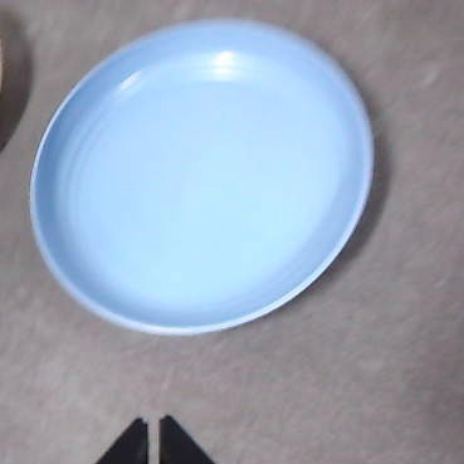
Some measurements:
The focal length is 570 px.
to line up with the gripper, the blue plate @ x=204, y=170 should go in the frame to the left.
best vertical move in the frame to get closer to the blue plate @ x=204, y=170: up
